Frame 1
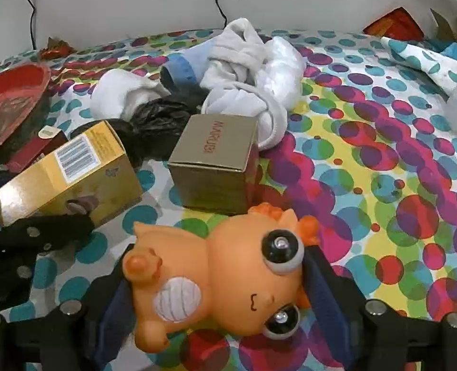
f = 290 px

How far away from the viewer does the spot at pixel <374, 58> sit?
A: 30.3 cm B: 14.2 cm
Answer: A
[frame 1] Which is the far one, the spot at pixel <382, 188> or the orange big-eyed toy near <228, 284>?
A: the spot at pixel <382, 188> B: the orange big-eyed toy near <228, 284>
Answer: A
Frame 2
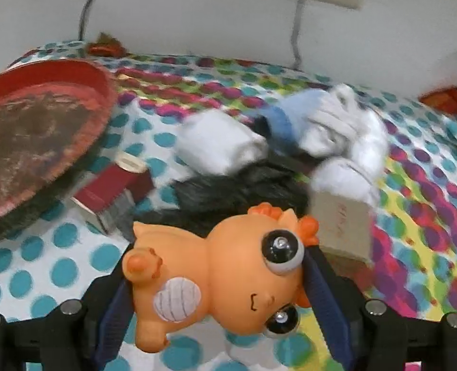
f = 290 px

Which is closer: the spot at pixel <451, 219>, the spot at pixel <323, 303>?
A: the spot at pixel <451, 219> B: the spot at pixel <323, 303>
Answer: B
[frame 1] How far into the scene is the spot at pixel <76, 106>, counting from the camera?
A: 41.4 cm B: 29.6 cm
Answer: B
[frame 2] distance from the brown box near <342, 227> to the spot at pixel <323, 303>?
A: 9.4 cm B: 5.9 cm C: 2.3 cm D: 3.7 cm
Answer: A
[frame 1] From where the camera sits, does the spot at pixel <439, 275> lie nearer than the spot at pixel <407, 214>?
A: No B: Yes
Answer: B
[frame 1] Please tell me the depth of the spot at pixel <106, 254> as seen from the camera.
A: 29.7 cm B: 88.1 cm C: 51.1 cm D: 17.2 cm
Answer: D
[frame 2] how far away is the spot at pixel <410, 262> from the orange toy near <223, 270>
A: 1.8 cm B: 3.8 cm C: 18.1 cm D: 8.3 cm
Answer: C
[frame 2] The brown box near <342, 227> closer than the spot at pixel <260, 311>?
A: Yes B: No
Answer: B
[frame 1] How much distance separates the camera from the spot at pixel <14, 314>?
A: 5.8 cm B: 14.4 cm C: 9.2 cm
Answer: B
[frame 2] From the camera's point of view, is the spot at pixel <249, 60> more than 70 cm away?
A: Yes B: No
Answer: B
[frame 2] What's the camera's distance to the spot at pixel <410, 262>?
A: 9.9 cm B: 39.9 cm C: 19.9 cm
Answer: C
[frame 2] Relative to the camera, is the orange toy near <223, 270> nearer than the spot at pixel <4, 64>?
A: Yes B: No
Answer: A
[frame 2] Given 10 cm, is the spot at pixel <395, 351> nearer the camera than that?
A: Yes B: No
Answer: A
